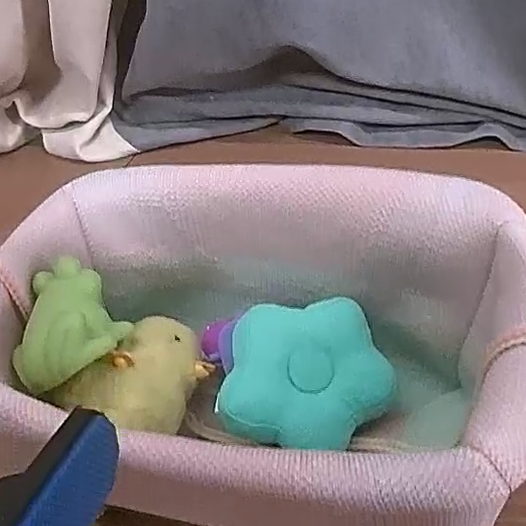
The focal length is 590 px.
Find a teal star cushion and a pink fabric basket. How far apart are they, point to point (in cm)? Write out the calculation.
Teal star cushion: pixel (308, 380), depth ~ 24.6 cm
Pink fabric basket: pixel (442, 257), depth ~ 24.6 cm
Gap across the image ~ 7.6 cm
Depth gap = 24.6 - 24.6 = 0.0 cm
Straight-line distance = sqrt(gap across the image**2 + depth gap**2) = sqrt(7.6**2 + 0.0**2) = 7.6 cm
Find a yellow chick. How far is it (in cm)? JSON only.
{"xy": [143, 383], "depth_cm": 23.4}
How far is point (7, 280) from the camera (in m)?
0.23
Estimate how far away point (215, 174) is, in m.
0.27
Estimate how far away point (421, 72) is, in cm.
47.3
